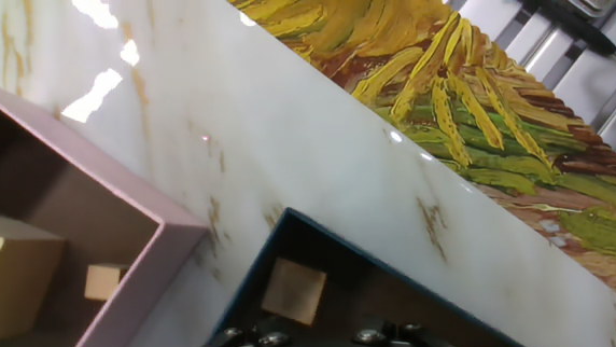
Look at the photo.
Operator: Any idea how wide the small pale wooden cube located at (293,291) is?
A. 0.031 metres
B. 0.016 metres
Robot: A. 0.031 metres
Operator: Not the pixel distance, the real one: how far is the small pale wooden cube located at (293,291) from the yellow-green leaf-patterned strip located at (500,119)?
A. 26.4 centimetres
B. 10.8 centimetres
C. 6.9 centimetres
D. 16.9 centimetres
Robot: D. 16.9 centimetres
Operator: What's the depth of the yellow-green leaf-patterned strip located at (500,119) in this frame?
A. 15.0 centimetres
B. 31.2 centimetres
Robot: B. 31.2 centimetres
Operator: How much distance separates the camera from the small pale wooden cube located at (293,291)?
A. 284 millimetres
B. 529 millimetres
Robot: A. 284 millimetres
